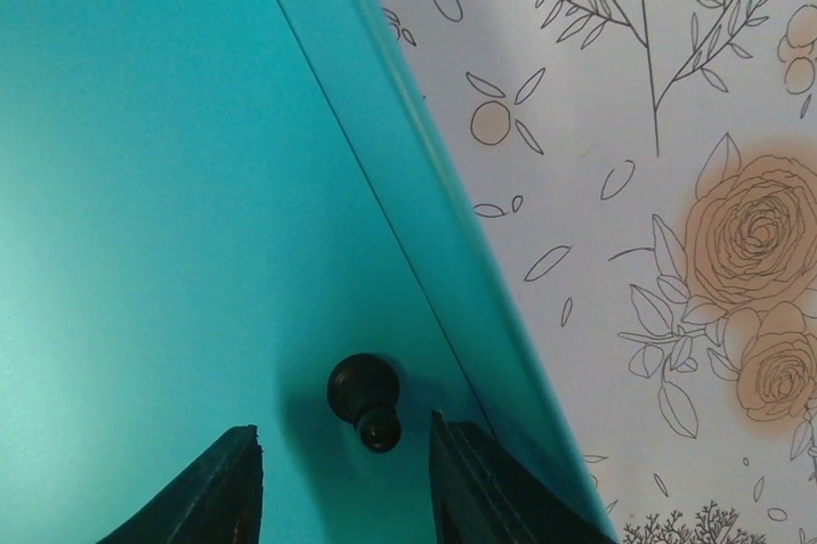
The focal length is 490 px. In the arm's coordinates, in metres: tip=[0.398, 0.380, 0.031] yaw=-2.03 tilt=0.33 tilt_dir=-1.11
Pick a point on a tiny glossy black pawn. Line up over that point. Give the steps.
Tiny glossy black pawn: at (363, 381)
Going straight down, the gripper lands at: (350, 436)
Error right in the picture ≈ 0.004 m
Error up in the picture ≈ 0.010 m
Picture right, in the arm's axes = (cos(yaw), sin(yaw)) = (cos(-2.03), sin(-2.03)) = (-0.443, -0.896)
Picture up, in the arm's axes = (-sin(yaw), cos(yaw)) = (0.896, -0.443)
Move = error right × picture right + error up × picture up = 0.004 × (-0.443, -0.896) + 0.010 × (0.896, -0.443) = (0.007, -0.008) m
New position = tip + move = (0.398, 0.380) + (0.007, -0.008) = (0.405, 0.372) m
Distance to move = √(0.007² + (-0.008)²) = 0.011 m
Lined up before moving (within 0.02 m)? 0.011 < 0.02, so yes
